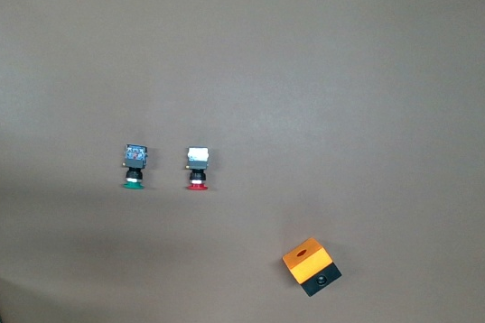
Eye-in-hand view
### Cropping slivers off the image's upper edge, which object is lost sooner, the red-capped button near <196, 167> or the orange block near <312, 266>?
the red-capped button

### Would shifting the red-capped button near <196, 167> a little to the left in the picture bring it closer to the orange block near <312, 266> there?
no

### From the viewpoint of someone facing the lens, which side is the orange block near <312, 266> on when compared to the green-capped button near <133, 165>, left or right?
left

